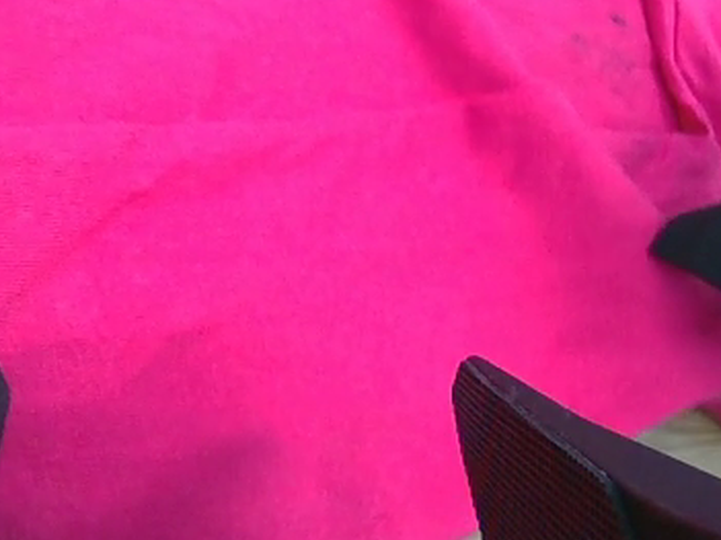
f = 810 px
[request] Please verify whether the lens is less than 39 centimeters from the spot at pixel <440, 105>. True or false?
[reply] true
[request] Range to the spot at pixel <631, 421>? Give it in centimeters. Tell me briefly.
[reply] The z-distance from the camera to the spot at pixel <631, 421> is 24.6 centimeters.
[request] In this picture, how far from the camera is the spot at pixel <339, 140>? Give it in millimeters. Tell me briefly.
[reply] The spot at pixel <339, 140> lies at roughly 205 millimeters from the camera.
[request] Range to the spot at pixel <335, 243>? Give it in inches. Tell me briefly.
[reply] The estimated depth of the spot at pixel <335, 243> from the camera is 7.8 inches.
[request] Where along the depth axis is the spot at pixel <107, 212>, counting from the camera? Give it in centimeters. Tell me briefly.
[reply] Along the camera's viewing axis, the spot at pixel <107, 212> is 16.1 centimeters out.
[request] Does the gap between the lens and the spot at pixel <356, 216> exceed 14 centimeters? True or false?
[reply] true
